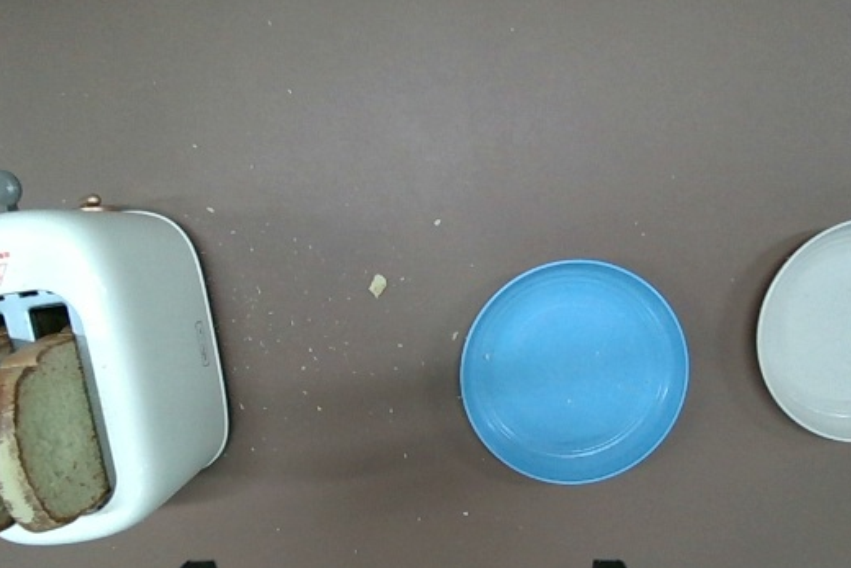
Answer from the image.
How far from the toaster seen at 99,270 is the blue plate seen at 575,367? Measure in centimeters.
Approximately 38.0 cm.

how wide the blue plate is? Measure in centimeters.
Approximately 19.6 cm.

